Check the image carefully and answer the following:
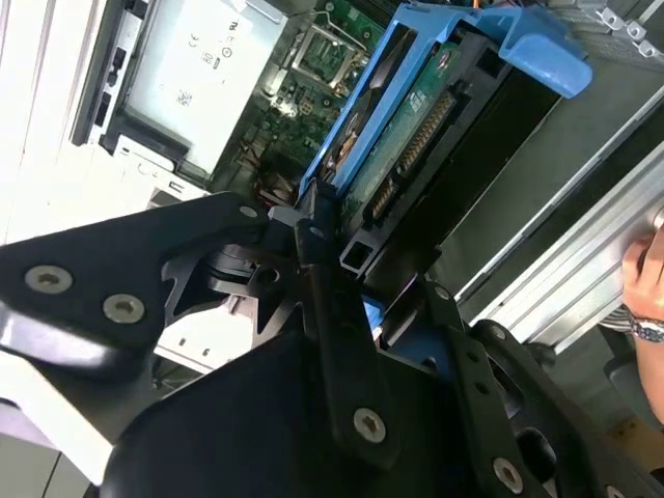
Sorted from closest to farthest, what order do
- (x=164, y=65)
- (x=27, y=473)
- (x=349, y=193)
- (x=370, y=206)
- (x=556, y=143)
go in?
(x=370, y=206)
(x=349, y=193)
(x=164, y=65)
(x=556, y=143)
(x=27, y=473)

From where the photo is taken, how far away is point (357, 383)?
0.070m

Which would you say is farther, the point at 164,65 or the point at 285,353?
the point at 164,65

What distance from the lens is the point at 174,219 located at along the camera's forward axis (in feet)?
0.309

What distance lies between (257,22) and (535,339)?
571mm

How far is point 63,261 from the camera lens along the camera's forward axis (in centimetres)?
7.0

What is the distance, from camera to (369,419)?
66 millimetres

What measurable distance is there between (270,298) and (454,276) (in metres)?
0.315

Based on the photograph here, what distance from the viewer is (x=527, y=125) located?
0.357 ft

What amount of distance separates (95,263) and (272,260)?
46mm

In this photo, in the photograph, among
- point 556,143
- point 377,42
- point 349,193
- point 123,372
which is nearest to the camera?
point 123,372

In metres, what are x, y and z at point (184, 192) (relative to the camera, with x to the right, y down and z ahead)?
(-0.114, -0.043, 0.322)

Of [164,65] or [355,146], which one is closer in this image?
[355,146]

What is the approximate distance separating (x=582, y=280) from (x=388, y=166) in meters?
0.541

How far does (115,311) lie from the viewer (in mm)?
67

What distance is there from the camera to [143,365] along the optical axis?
2.65 inches

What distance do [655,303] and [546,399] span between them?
54.6cm

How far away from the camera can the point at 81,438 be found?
6.0cm

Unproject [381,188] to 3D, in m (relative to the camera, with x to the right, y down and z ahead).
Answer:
(0.016, -0.018, 0.125)

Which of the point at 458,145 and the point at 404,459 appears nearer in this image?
the point at 404,459

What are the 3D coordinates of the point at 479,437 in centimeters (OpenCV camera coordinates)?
(2.6, 3.3, 7.2)

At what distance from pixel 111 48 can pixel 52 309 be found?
27.3 cm

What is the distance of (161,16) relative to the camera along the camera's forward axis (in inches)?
10.58
